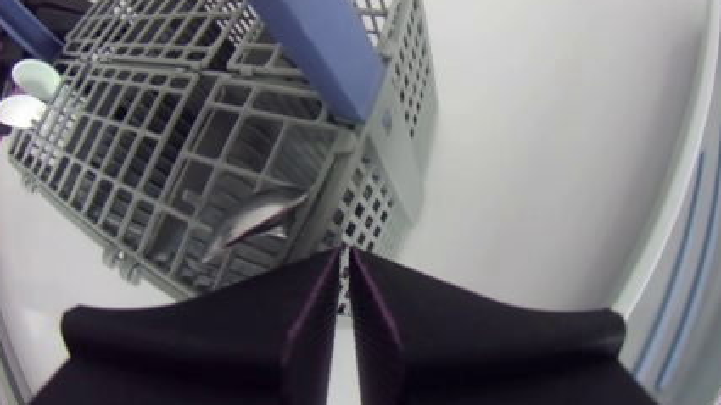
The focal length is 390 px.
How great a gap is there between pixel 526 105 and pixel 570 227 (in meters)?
0.09

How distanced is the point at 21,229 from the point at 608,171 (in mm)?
605

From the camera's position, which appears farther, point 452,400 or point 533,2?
point 533,2

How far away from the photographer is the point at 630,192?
22.6 cm

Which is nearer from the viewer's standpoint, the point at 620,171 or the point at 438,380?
the point at 438,380

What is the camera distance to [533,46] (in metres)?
0.26

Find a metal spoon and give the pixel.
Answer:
[255, 224]

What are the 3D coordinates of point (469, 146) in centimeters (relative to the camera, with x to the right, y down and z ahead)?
(7.5, -3.8, 25.8)

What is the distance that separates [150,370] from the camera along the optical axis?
41mm

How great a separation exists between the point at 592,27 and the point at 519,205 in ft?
0.56

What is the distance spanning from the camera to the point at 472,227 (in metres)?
0.25

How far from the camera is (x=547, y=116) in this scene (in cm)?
25.0

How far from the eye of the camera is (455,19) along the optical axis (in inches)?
11.05

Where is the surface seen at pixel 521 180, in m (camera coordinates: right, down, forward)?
(0.109, -0.013, 0.246)

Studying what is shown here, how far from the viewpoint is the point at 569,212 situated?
234mm

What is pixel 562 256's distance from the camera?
0.23m

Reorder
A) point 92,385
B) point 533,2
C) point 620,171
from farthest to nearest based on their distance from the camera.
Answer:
point 533,2
point 620,171
point 92,385

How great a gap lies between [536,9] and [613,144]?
13.0cm
